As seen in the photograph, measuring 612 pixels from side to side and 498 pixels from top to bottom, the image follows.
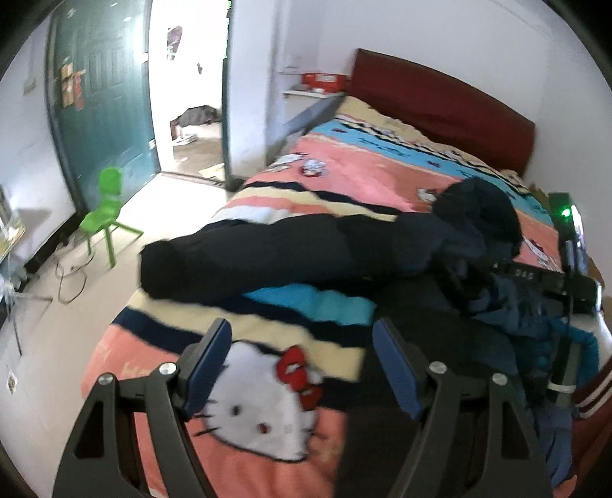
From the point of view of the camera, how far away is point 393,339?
88 mm

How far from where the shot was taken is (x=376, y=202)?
546 millimetres

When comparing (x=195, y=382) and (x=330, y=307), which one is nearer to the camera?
(x=195, y=382)

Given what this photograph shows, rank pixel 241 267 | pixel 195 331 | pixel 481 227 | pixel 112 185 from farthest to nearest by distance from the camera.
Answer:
pixel 112 185 → pixel 481 227 → pixel 241 267 → pixel 195 331

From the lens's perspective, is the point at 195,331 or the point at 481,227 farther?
the point at 481,227

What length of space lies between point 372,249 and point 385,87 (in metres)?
1.45

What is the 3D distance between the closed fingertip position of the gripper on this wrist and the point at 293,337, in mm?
158

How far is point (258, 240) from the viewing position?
0.35 meters

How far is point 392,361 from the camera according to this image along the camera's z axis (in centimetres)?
8.5

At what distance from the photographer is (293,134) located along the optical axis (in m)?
1.36

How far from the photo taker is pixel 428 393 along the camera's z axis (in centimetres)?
6.2

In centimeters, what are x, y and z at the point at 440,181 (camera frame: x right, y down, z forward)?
(54.6, -30.8, 79.5)

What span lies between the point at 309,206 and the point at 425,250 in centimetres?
25.4

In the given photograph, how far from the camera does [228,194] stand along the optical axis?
142.9 cm

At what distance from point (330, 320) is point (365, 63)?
64.19 inches

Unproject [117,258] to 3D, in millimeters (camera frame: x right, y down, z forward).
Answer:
(-988, -3, 956)

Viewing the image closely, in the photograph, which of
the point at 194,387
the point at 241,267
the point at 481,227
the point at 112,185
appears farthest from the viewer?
the point at 112,185

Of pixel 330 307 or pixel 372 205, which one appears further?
pixel 372 205

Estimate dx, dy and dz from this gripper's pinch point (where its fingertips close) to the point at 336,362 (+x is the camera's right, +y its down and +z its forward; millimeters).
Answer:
(38, 87, 127)

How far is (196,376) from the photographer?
70 mm

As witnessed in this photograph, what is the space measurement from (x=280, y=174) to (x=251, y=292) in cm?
38.7

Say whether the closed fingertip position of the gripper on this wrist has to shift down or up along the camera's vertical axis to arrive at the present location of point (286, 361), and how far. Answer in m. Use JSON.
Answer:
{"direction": "down", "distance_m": 0.079}

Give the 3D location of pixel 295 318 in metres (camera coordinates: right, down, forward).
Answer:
(-0.012, 0.080, 0.309)

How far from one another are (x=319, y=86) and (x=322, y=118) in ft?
0.75

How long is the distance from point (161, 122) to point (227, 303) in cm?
189.0

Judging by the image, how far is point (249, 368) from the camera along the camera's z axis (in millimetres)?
232

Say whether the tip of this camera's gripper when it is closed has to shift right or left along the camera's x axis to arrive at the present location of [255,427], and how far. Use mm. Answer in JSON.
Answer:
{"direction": "left", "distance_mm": 52}
